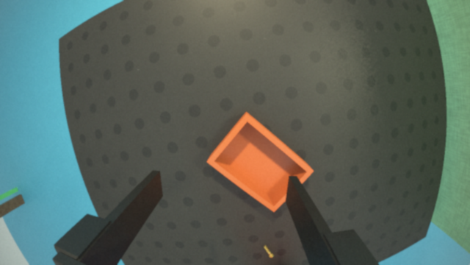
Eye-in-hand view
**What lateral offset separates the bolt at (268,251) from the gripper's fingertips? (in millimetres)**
Roughly 66 millimetres to the right for the bolt at (268,251).

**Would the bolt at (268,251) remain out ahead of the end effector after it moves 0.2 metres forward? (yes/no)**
No.

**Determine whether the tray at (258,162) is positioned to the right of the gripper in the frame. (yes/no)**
Yes.

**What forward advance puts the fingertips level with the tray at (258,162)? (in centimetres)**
I'd say 13.5 centimetres.

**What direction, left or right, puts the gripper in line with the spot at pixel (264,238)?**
I'd say right.

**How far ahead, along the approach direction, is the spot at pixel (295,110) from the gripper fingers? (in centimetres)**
About 13.9 centimetres.

